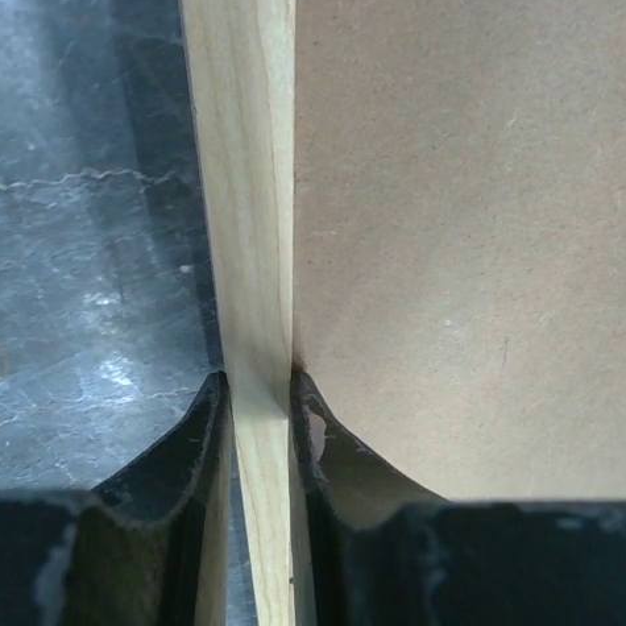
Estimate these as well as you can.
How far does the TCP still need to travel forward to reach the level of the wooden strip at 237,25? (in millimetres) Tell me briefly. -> Approximately 11 mm.
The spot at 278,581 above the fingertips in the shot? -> No.
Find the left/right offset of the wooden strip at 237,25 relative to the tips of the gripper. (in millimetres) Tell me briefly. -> Looks like 3 mm left.
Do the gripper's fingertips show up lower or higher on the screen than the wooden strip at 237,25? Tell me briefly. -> The gripper's fingertips are lower in the picture.
